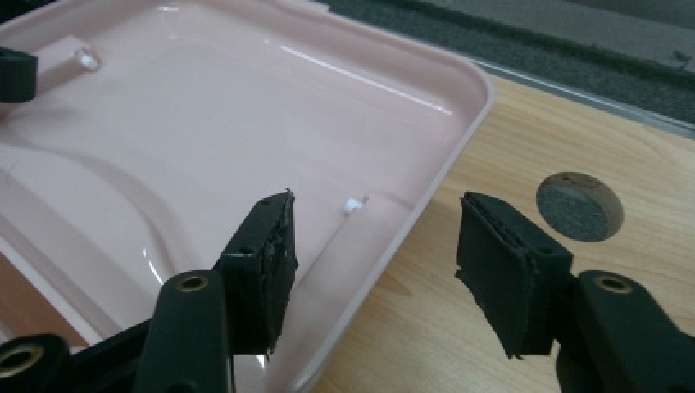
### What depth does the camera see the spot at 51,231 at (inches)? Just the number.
6.3

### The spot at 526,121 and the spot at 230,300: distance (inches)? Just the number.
9.9

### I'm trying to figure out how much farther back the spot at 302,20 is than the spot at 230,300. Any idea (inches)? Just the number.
4.3

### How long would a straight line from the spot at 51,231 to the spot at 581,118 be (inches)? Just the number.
12.7

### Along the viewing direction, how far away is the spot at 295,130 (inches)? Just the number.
7.1

